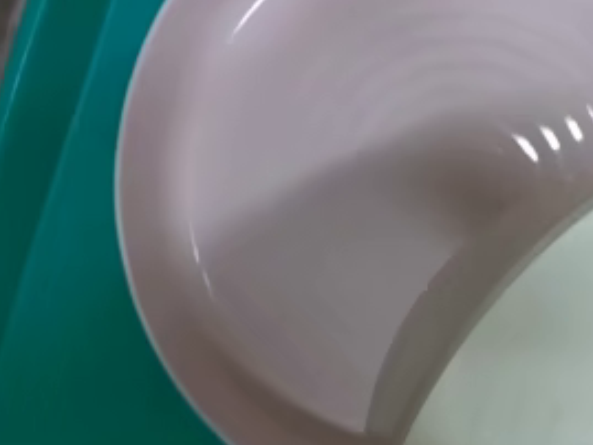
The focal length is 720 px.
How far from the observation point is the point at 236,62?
0.203m

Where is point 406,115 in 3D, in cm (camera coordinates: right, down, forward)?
(3.2, -3.0, 20.3)

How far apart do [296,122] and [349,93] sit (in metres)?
0.017

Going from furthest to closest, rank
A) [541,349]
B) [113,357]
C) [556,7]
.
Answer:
[113,357] → [556,7] → [541,349]

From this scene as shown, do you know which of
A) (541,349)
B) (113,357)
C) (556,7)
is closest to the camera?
(541,349)

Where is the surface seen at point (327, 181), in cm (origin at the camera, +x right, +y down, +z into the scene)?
(0.9, -1.1, 20.6)

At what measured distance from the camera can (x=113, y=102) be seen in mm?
211

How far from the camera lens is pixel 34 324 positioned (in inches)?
8.61

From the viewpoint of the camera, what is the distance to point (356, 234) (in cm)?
20.7

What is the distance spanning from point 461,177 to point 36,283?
128 millimetres

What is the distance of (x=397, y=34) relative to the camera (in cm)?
20.1

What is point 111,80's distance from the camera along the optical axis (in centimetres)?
21.0

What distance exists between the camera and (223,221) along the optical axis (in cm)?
20.9

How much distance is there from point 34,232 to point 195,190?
0.164 feet

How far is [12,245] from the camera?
0.213 m

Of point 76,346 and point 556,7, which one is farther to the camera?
point 76,346

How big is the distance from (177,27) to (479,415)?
127 mm

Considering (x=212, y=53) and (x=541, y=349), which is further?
(x=212, y=53)

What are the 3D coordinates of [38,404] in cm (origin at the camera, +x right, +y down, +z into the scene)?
(-7.7, 5.5, 22.1)

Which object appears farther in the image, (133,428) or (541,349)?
(133,428)

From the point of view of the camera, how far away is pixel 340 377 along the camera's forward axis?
21.0cm

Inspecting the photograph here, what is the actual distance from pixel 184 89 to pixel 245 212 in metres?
0.038

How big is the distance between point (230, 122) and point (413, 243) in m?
0.062
